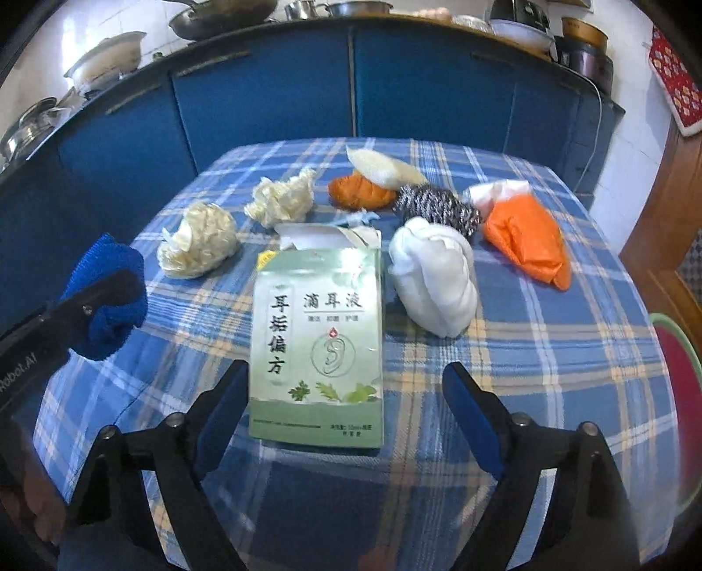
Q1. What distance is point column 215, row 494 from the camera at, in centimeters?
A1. Approximately 9.3 centimeters

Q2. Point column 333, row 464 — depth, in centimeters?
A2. Approximately 10.6 centimeters

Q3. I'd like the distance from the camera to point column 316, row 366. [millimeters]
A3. Approximately 103 millimeters

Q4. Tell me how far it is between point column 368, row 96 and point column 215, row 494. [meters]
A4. Approximately 0.664 meters

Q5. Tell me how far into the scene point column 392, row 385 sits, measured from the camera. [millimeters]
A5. Approximately 131 millimeters

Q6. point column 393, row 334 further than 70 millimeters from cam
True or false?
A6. True

